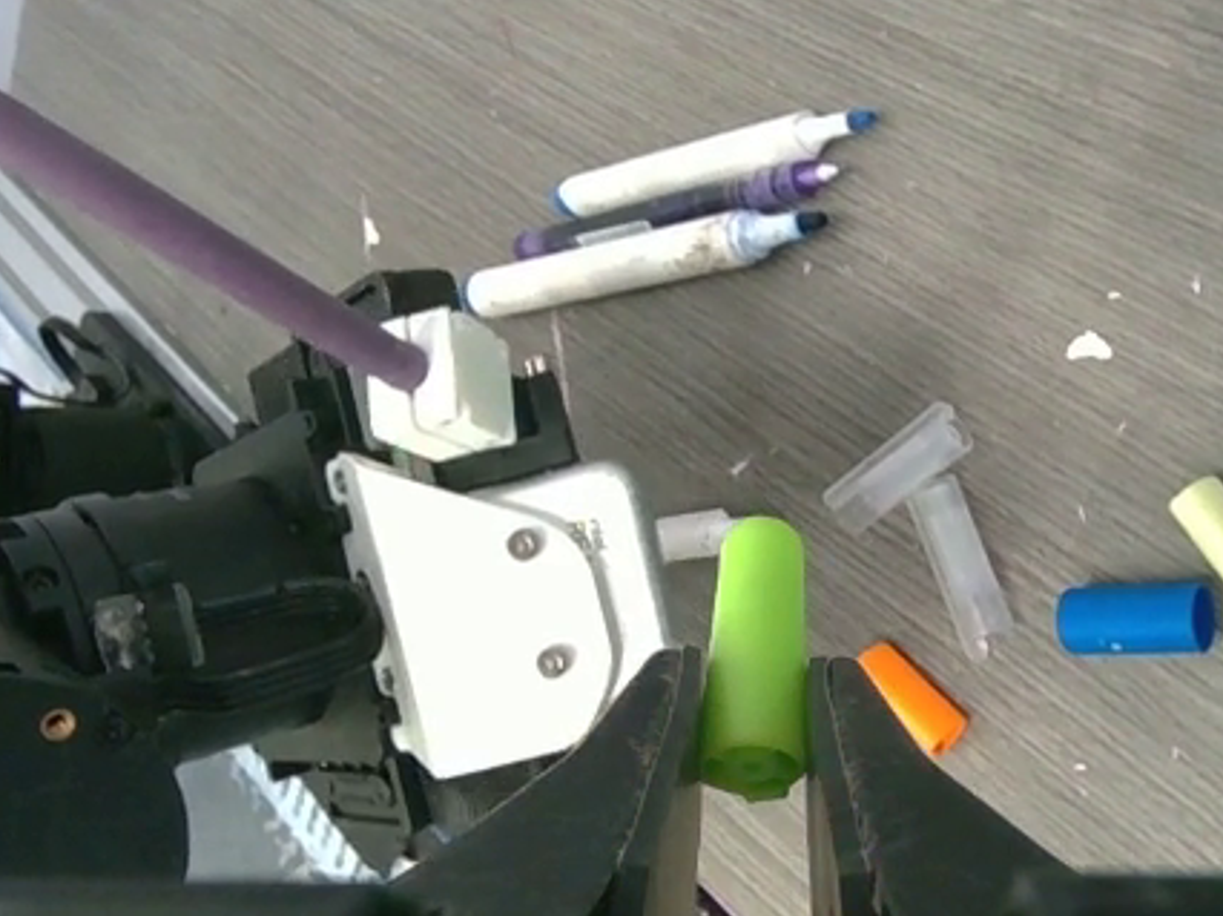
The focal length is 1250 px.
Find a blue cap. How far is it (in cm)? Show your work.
Position in the image: (1149, 618)
Edge pixels: (1054, 621), (1215, 616)
Span in pixels = √((1215 − 1054)² + (621 − 616)²) = 161 px
True span ≈ 3.3 cm
Depth = focal length × true span ÷ span in pixels = 1250 × 3.3 ÷ 161 = 25.6 cm
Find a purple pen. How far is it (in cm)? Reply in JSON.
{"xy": [793, 182], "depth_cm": 31.8}
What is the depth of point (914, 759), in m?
0.106
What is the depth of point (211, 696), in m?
0.233
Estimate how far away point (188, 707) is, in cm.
23.0
